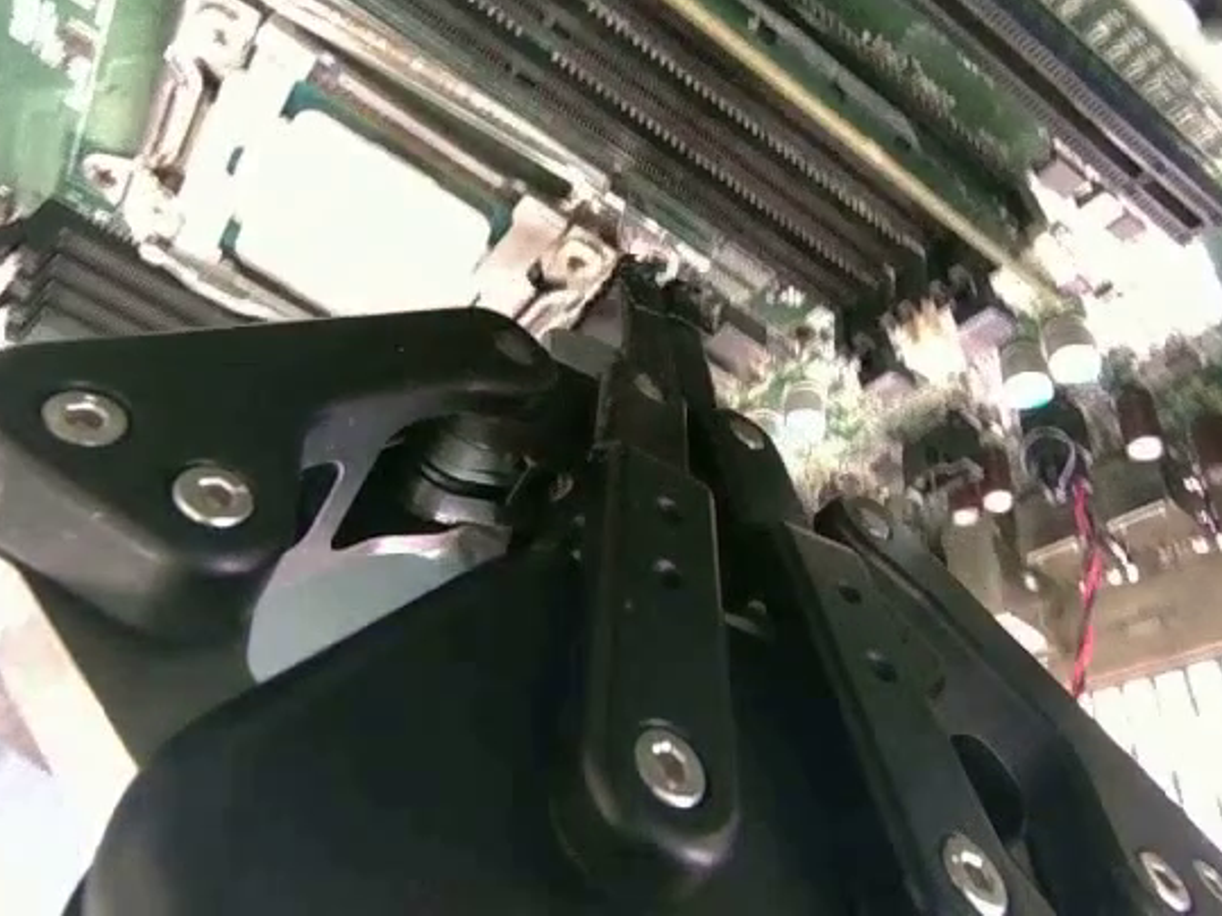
grip width for the cpu: 5 centimeters
